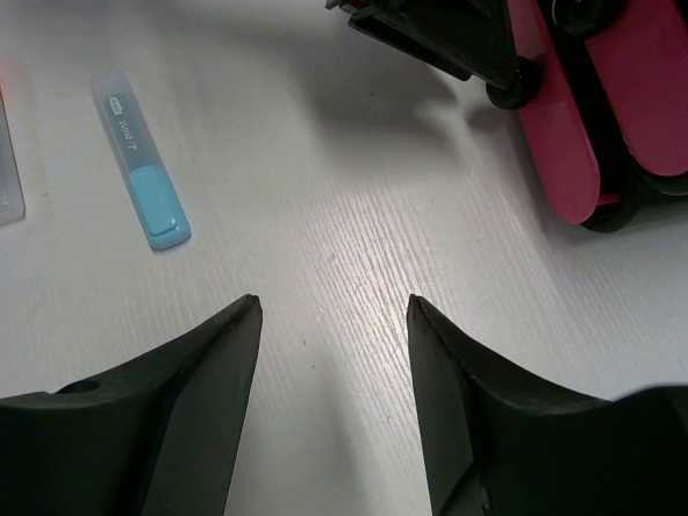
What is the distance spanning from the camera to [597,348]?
0.262 meters

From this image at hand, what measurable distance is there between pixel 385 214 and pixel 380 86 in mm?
90

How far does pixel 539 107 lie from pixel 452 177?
0.209 ft

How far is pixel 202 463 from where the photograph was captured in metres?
0.094

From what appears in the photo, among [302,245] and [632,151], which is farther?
[302,245]

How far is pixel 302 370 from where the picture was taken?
250mm

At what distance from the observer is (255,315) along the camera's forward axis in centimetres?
14.3

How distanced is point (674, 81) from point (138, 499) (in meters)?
0.234

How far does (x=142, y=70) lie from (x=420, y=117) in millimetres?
182

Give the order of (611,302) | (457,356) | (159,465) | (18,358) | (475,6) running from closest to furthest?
(159,465)
(457,356)
(475,6)
(18,358)
(611,302)

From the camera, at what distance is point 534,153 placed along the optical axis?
11.08 inches

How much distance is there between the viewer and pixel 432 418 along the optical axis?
107 millimetres

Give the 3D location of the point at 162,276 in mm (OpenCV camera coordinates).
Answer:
(-103, 10, 259)

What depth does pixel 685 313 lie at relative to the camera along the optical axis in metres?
0.271

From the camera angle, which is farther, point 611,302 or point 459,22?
point 611,302

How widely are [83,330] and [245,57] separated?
0.195 meters

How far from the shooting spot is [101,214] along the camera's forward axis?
0.875 ft

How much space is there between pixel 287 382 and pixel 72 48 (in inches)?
10.01

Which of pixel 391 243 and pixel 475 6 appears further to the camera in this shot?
pixel 391 243

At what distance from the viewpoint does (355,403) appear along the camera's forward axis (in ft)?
0.811

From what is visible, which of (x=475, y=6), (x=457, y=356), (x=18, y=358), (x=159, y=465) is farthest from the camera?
(x=18, y=358)

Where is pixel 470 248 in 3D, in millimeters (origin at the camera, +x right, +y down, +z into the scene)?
(76, -6, 274)

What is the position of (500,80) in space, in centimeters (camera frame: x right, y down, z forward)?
(8.0, -9.0, 22.9)
